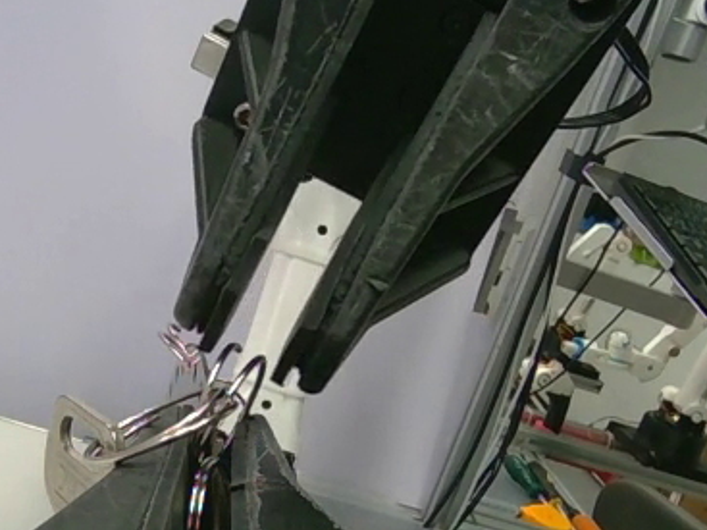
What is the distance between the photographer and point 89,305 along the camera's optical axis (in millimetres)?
843

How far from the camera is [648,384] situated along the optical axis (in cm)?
150.8

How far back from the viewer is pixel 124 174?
0.821m

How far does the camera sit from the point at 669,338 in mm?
1418

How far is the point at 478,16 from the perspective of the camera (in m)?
0.177

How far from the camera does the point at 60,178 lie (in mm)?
816

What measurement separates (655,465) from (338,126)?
1.406 metres

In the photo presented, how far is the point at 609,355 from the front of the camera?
57.47 inches

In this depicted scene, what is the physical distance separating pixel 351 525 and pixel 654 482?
2.545 feet

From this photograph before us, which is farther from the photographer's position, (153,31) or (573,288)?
(573,288)

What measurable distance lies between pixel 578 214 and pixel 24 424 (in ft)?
1.914

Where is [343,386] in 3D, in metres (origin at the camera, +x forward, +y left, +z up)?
(0.895, 0.012, -0.131)

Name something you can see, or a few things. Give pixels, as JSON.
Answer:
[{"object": "keyring", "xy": [158, 423]}, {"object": "plain silver key", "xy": [78, 448]}]

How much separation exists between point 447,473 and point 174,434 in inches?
31.36

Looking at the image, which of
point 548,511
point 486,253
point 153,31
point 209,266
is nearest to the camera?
point 209,266

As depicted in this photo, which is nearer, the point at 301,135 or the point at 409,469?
the point at 301,135

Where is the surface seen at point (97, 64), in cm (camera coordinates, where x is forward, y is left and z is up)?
(79.9, 24.9, 19.4)

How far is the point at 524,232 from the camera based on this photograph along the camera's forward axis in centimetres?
87.7
